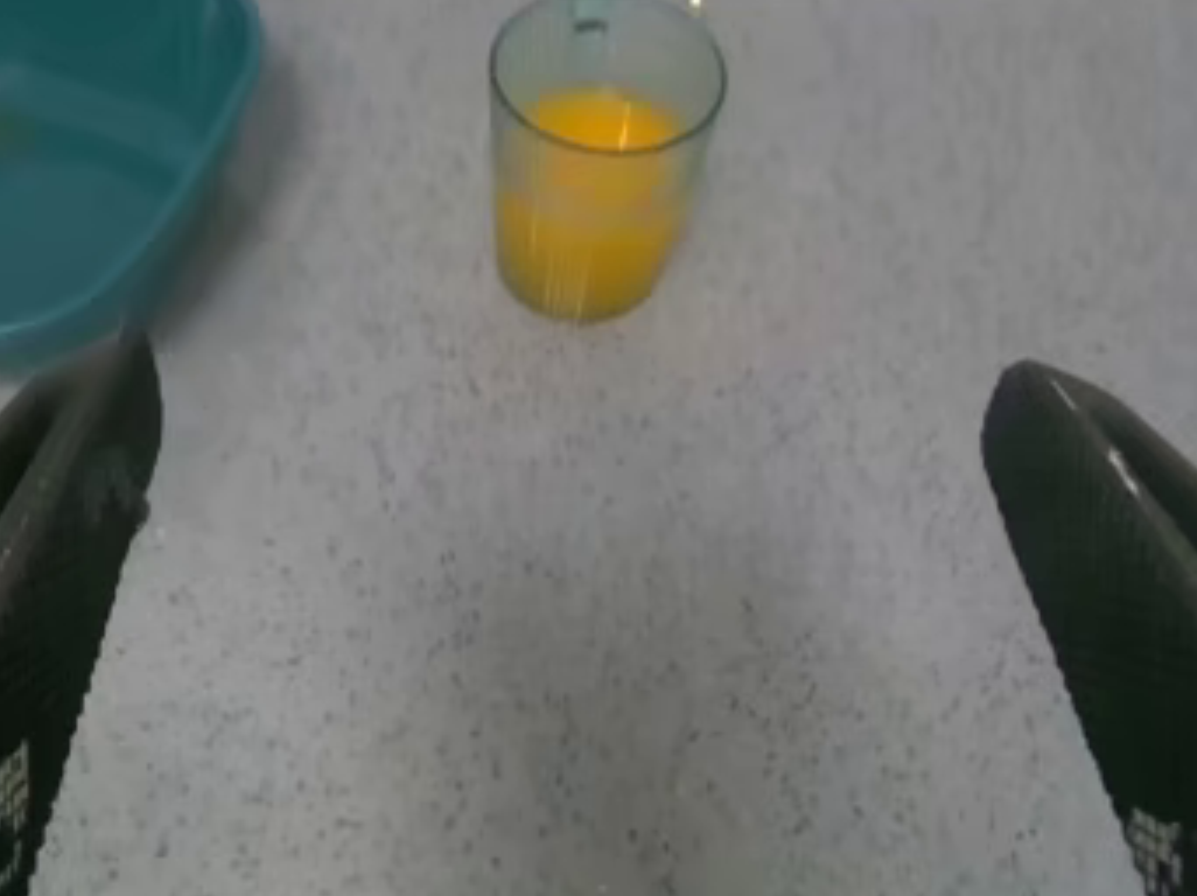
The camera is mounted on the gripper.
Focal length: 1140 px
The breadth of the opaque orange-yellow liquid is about 6.9cm.
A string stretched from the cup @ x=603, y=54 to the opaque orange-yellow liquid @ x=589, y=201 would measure 6.6cm.
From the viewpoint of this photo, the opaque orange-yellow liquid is 40.6cm away.
